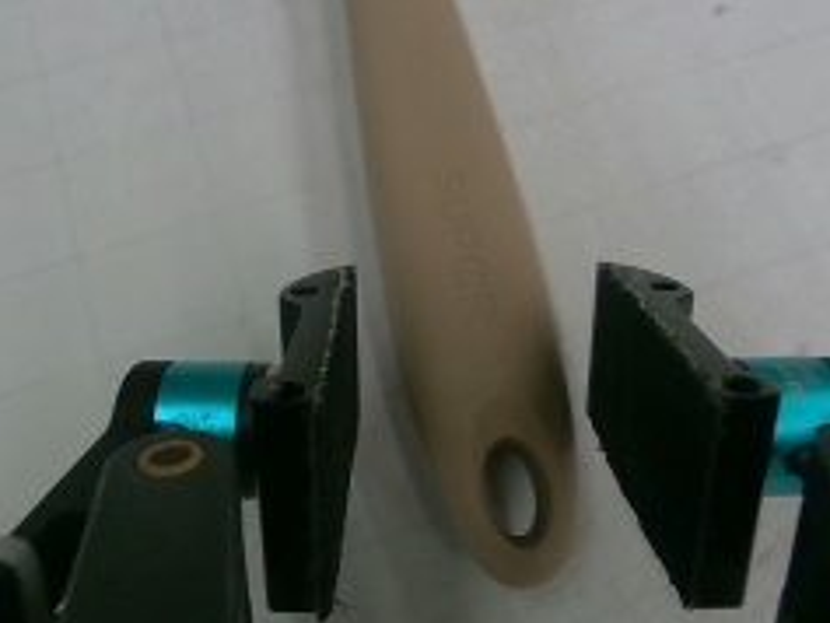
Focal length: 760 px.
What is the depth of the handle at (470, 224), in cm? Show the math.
True size ≈ 1.9 cm
Edge pixels: (381, 244), (524, 213)
Size in the image = √((524 − 381)² + (244 − 213)²) = 146 px
Distance = focal length × true size / size in the image = 760 × 1.9 / 146 = 9.9 cm
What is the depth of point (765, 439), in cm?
6.8
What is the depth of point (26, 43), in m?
0.141
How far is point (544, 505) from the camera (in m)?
0.092
